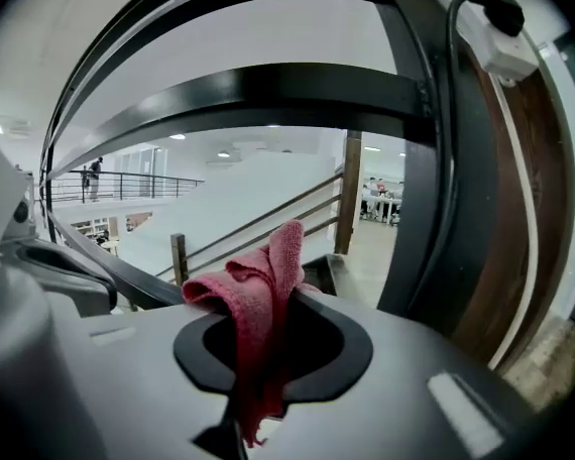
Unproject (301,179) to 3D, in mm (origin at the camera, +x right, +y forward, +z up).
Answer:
(124, 1303, 453)

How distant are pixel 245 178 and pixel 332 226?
0.944 meters

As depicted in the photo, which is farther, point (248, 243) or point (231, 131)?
point (231, 131)

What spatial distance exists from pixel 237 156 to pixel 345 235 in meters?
6.244

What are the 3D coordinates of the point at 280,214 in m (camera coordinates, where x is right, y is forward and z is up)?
(-0.060, 1.376, 0.143)

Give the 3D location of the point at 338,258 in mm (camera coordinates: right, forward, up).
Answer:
(426, 1242, -244)

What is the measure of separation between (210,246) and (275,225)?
0.774 metres

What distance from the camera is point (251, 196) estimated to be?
4.590 feet

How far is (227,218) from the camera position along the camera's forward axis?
1.479m

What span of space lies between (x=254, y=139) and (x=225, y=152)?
1321 mm

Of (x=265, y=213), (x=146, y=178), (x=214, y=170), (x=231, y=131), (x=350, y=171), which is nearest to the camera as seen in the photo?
(x=350, y=171)

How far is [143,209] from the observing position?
357.3 cm

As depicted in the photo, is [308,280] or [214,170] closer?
[308,280]

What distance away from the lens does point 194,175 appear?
5817 mm

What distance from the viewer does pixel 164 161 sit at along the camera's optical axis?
424.3 centimetres

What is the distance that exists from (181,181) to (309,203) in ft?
20.210

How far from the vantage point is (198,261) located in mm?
1641

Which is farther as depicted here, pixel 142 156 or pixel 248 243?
pixel 142 156

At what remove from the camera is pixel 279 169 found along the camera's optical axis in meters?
1.319

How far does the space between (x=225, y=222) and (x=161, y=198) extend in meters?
4.757

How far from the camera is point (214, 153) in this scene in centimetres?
602.4

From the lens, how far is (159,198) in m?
4.181

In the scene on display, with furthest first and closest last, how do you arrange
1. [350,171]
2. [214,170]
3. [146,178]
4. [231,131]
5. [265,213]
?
1. [214,170]
2. [231,131]
3. [146,178]
4. [265,213]
5. [350,171]
